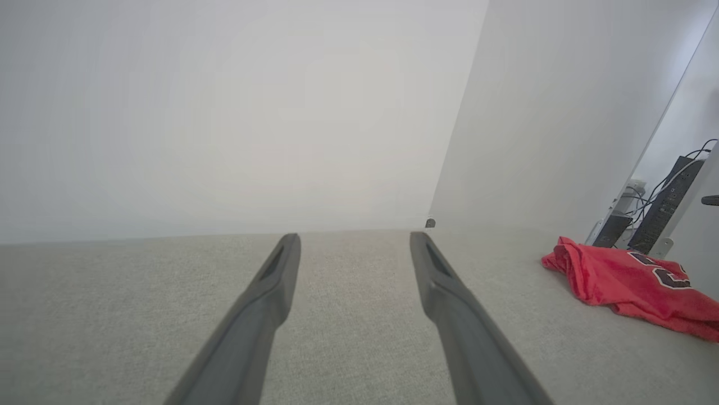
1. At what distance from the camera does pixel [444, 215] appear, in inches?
31.1 in
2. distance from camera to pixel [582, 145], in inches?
35.1 in
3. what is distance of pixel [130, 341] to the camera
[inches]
8.4 in
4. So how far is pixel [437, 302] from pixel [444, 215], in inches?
29.6 in
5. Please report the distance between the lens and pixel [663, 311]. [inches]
13.0 in
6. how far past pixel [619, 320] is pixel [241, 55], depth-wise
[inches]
5.6 in
